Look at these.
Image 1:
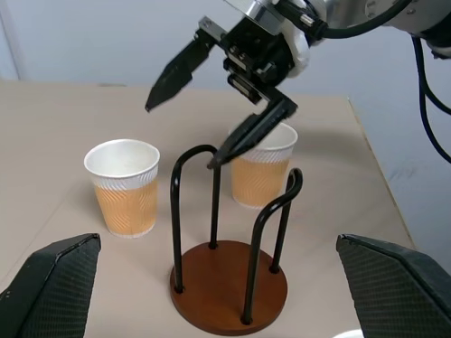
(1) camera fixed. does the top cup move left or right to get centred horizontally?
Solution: right
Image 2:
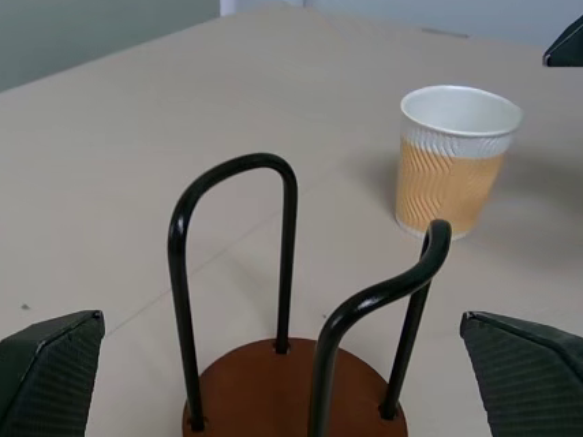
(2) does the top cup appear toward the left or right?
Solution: right
